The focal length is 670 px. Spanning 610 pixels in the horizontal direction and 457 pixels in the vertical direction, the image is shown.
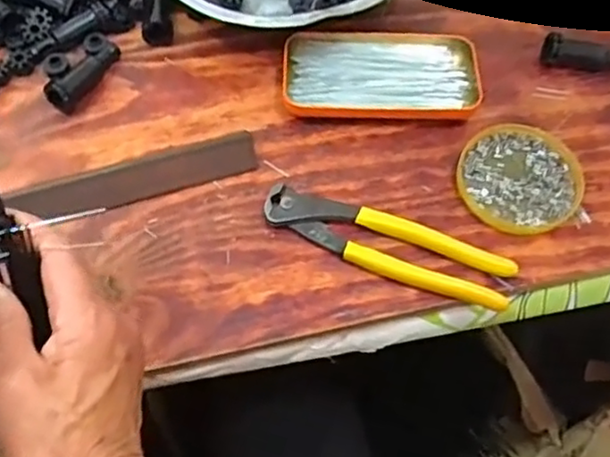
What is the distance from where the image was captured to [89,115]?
1.607 feet

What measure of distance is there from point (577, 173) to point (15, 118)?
410 mm

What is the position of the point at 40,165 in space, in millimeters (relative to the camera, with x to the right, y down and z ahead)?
(-190, -45, 471)

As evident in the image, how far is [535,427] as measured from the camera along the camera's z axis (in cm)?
98.3

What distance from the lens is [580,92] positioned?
20.77 inches

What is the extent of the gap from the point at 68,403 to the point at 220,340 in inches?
5.24

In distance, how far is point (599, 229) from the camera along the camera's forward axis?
46.3cm

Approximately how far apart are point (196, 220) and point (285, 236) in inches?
2.43

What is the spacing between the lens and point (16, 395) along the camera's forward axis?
28.2 centimetres

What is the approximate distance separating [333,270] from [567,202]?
0.171 meters

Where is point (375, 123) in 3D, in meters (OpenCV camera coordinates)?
(0.053, -0.078, 0.499)

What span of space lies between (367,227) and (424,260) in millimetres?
44

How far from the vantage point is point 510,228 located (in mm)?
458

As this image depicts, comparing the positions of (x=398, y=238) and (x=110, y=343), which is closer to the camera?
(x=110, y=343)

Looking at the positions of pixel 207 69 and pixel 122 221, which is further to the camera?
pixel 207 69

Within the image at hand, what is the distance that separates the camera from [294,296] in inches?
16.79

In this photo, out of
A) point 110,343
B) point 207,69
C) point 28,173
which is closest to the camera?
point 110,343

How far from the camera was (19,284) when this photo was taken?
31.2cm

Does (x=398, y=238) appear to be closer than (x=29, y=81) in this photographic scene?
Yes

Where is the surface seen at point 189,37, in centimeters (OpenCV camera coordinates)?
(-9.4, -15.5, 53.8)

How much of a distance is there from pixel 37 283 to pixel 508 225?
30.5 centimetres

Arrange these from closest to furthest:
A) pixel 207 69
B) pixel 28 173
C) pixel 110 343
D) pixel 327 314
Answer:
pixel 110 343 < pixel 327 314 < pixel 28 173 < pixel 207 69

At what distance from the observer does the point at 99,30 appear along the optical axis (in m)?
0.521
